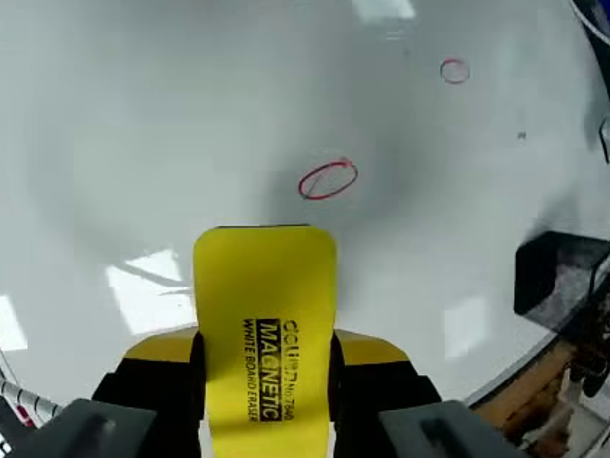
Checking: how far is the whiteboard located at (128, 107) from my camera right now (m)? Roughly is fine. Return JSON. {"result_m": 0.17}
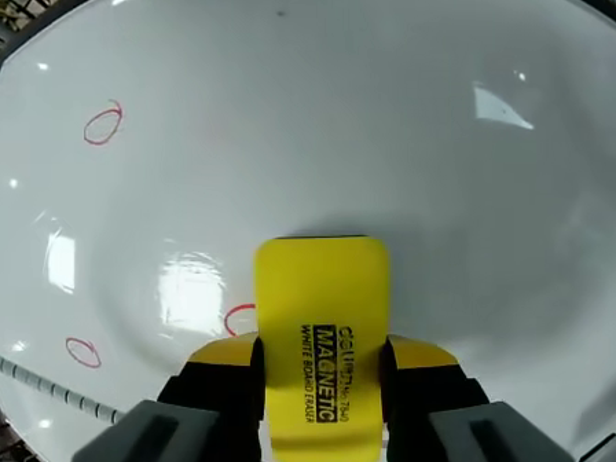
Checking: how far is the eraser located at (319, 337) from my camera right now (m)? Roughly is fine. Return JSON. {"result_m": 0.09}
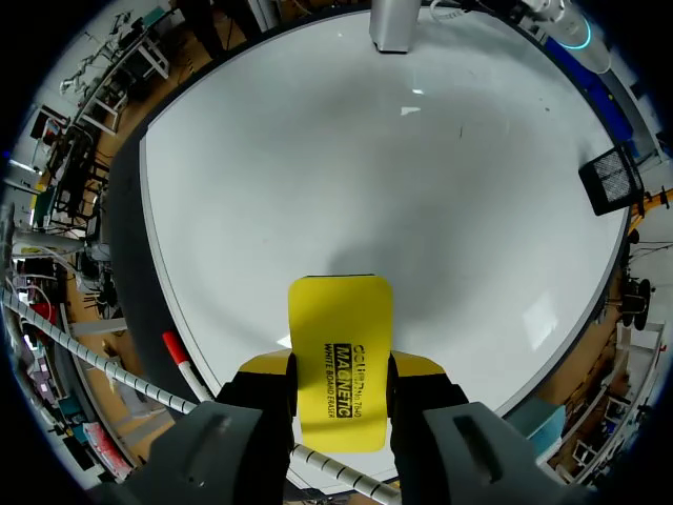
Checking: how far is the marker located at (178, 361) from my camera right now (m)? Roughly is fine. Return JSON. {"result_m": 0.17}
